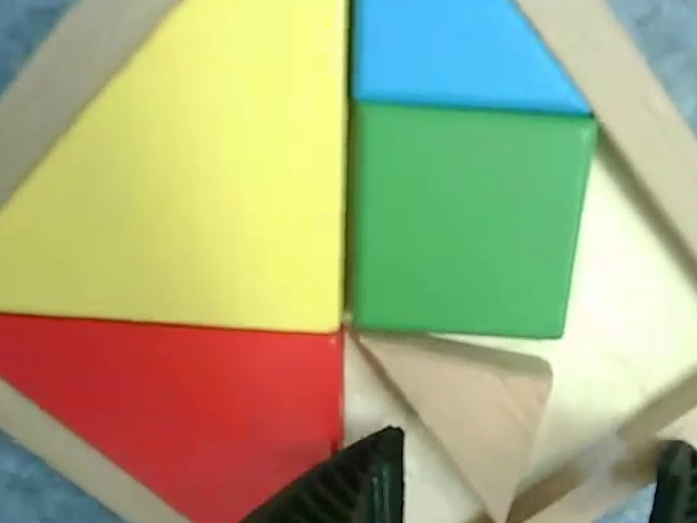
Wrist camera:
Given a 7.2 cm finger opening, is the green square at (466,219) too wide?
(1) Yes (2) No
2

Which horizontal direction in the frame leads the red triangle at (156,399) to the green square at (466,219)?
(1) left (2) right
2

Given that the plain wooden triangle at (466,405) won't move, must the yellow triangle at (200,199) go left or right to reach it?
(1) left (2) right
2

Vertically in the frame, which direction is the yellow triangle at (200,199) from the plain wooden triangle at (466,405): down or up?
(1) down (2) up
2

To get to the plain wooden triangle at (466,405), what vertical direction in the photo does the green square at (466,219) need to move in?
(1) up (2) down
2

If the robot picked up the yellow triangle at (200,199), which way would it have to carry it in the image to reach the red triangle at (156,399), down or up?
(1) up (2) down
2

